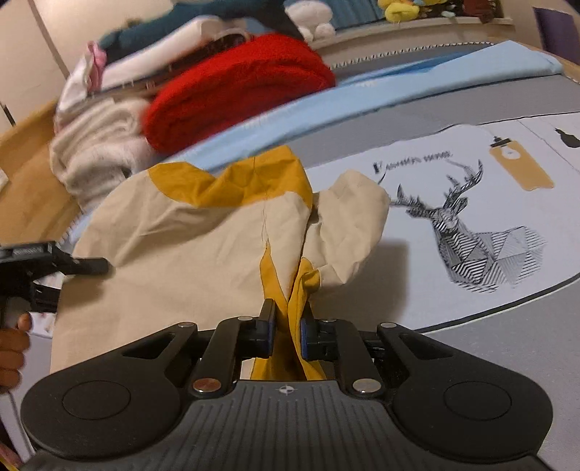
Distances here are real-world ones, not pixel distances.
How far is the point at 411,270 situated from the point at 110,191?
42.24 inches

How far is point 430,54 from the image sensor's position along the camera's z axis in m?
0.714

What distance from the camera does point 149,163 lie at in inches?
32.07

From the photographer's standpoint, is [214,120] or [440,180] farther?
[214,120]

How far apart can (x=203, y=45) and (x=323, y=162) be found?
23.89 inches

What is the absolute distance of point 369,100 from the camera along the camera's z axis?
0.555 metres

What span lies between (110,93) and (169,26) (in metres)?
0.325

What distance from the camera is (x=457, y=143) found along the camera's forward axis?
0.337m

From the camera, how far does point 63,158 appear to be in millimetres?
860

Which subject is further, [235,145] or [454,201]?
[235,145]

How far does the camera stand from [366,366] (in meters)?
0.065

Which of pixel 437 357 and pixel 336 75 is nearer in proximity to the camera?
pixel 437 357

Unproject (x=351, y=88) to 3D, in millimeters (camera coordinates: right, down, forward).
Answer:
(159, -398, 604)

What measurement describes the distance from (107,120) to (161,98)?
0.998ft

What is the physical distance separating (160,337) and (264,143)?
0.600 metres

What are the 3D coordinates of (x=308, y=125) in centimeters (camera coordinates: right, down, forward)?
(4.4, -27.1, 58.3)

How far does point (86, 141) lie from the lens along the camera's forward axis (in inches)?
31.54

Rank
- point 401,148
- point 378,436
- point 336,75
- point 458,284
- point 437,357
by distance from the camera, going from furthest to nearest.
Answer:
point 336,75 > point 401,148 > point 458,284 > point 437,357 > point 378,436

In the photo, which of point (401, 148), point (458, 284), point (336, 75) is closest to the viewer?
point (458, 284)

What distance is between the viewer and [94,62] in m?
0.682

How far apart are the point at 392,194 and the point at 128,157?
0.841m

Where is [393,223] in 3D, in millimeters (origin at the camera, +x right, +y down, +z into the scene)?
(115, -23, 287)

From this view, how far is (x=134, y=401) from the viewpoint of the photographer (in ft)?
0.150
